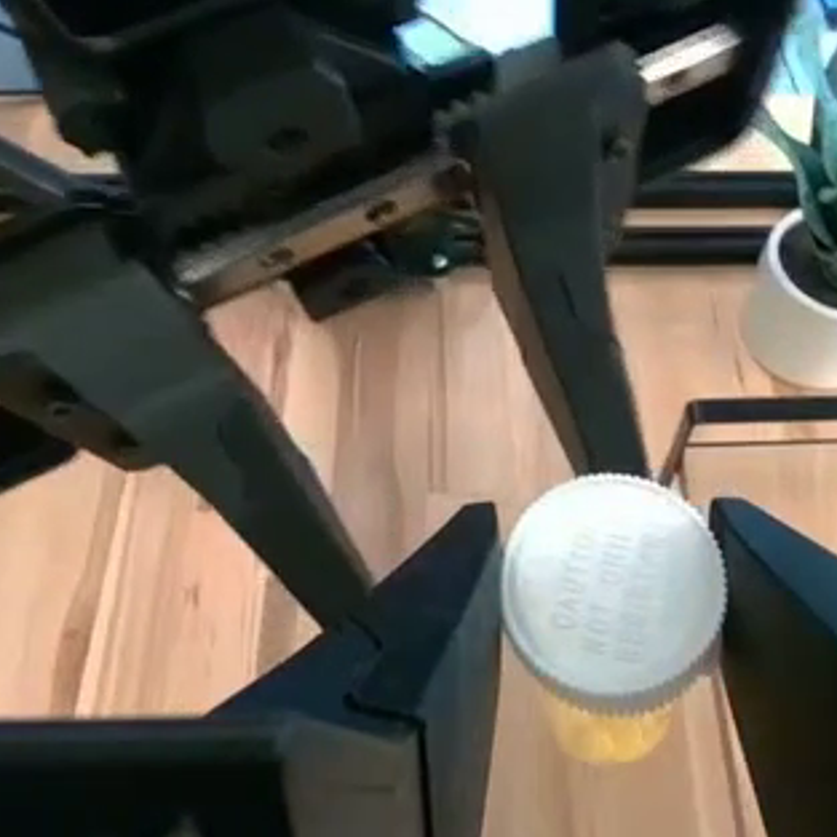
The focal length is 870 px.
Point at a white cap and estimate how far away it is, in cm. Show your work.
Location: (611, 565)
Endpoints: (599, 709), (627, 478)
Span in pixels = √((627 - 599)² + (709 - 478)²) = 233 px
Real span ≈ 2.6 cm
Depth = focal length · real span / span in pixels = 870 · 2.6 / 233 = 9.7 cm
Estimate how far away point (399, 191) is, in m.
0.143
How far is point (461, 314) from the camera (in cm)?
58.5
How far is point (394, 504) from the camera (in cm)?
50.7
